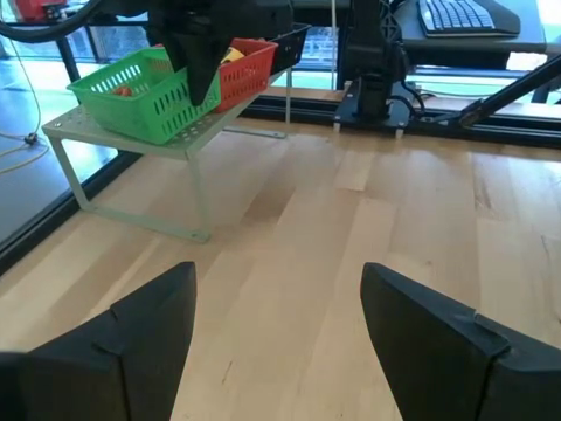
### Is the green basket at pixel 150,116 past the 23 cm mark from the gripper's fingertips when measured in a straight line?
yep

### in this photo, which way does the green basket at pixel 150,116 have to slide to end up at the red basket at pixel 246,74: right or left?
right

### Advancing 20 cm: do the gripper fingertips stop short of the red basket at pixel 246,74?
yep

